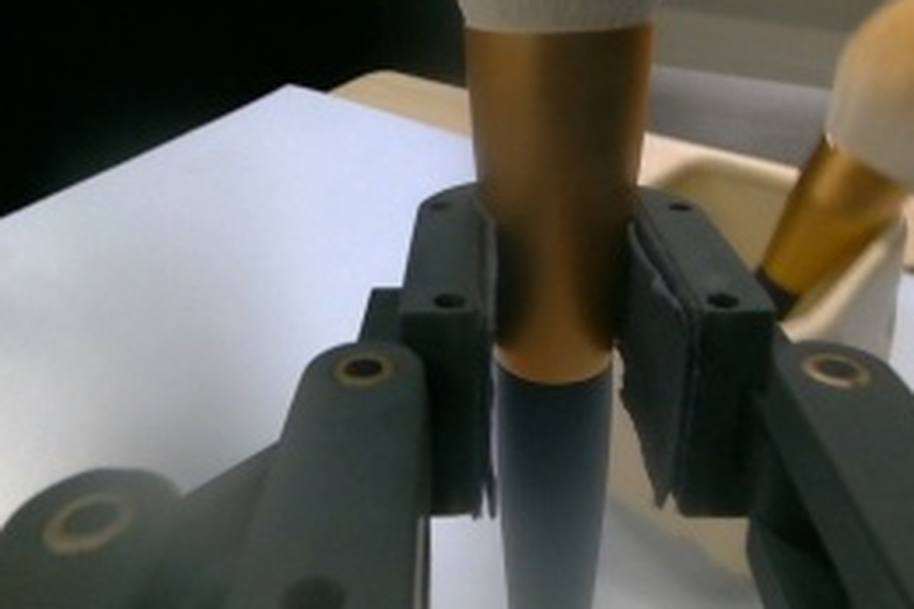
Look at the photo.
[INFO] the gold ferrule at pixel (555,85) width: 1.6 centimetres.
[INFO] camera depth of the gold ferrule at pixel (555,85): 7.5 centimetres.
